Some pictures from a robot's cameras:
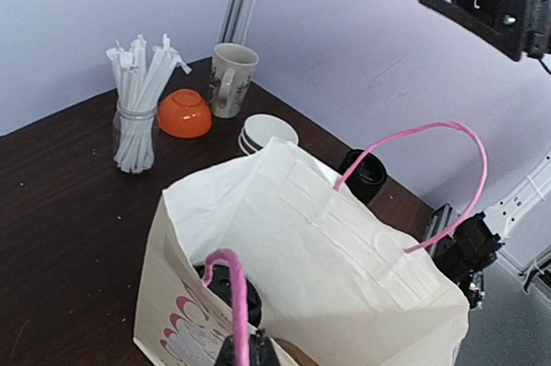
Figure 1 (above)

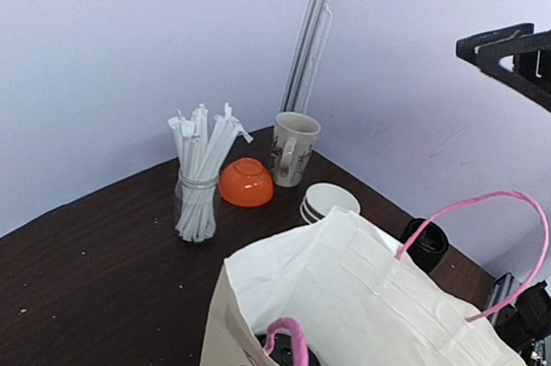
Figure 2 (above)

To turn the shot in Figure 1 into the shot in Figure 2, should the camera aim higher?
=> yes
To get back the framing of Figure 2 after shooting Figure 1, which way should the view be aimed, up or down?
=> up
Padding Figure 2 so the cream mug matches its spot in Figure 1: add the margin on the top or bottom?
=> bottom
